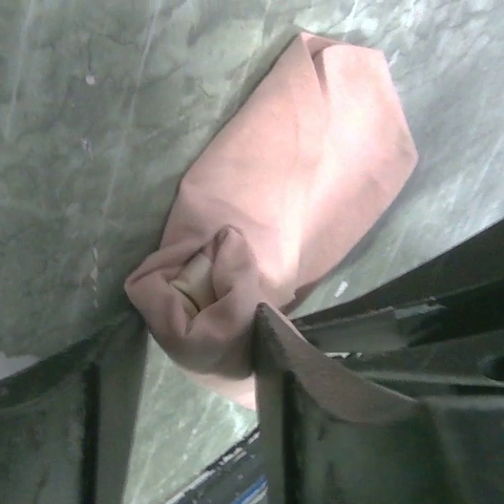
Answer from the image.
fingertip plane to the pink cloth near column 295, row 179:
0.04 m
sideways offset of the pink cloth from fingertips:
0.03 m to the right
